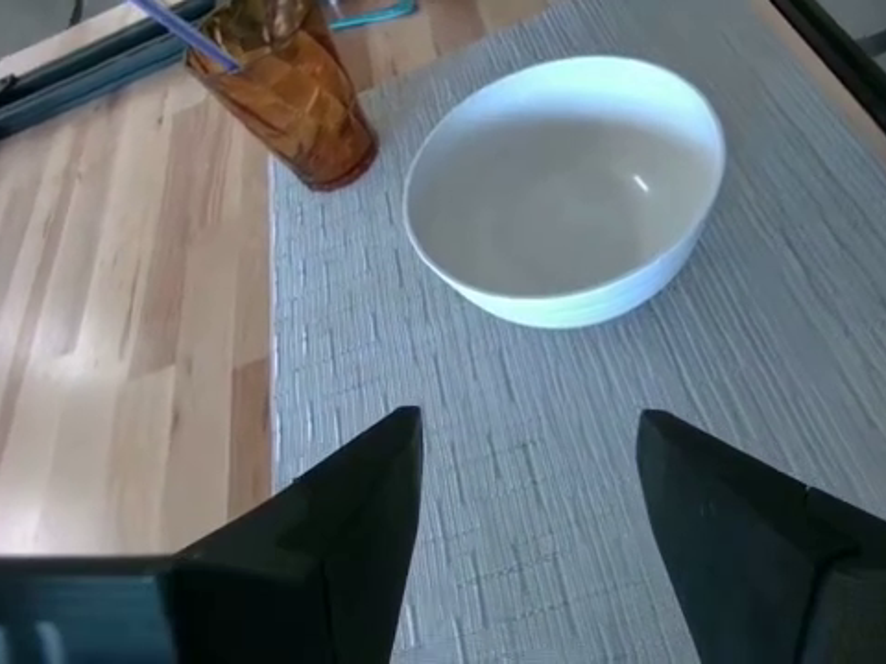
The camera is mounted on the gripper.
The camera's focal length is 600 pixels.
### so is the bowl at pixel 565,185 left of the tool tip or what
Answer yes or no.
No

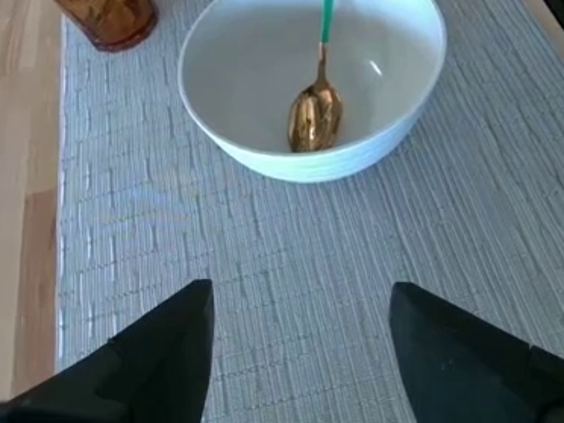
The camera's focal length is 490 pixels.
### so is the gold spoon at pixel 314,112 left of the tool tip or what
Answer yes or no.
No

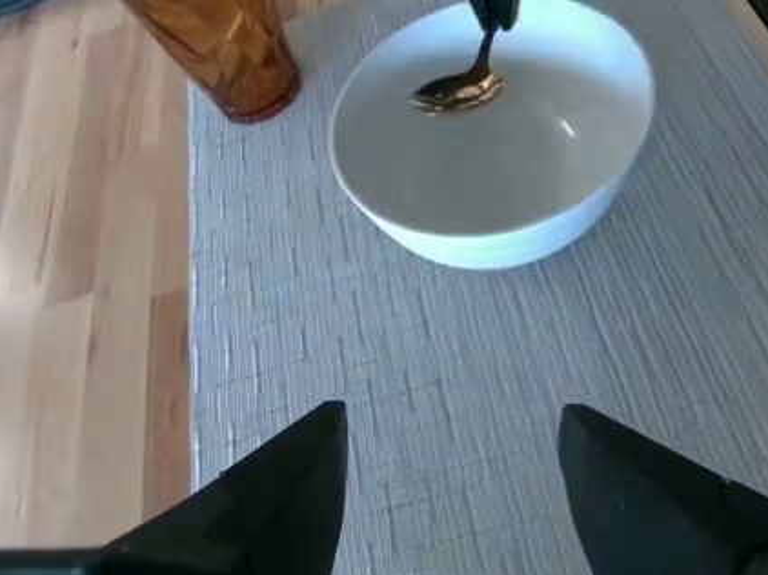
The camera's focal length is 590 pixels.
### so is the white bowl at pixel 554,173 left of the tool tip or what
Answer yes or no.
No

